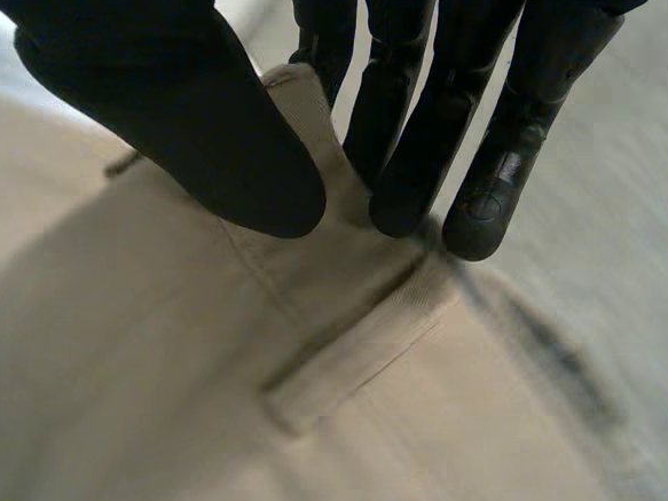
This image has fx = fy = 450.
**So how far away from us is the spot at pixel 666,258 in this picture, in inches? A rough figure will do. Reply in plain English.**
The distance between the lens and the spot at pixel 666,258 is 21 in.

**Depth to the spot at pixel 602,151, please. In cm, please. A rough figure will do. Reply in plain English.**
From where the picture was taken, the spot at pixel 602,151 is about 58 cm away.

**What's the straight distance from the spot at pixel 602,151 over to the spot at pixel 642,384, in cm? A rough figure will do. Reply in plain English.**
The spot at pixel 642,384 lies at a distance from the spot at pixel 602,151 of about 29 cm.

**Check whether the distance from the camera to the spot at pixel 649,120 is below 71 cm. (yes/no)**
Yes

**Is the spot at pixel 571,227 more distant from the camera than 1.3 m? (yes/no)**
No

